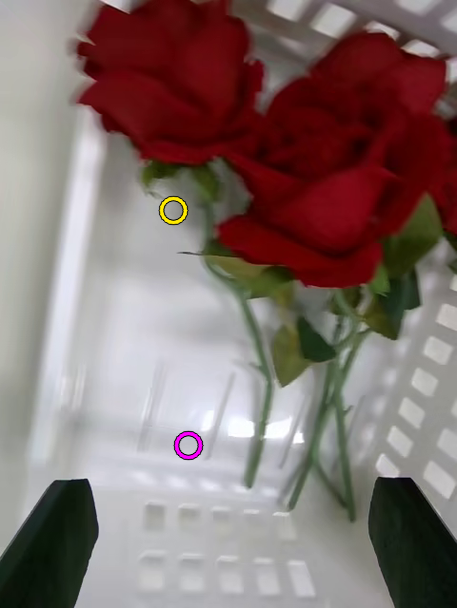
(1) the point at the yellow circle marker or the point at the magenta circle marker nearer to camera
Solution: the point at the yellow circle marker
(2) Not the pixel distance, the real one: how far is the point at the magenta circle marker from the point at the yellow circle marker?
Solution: 172 mm
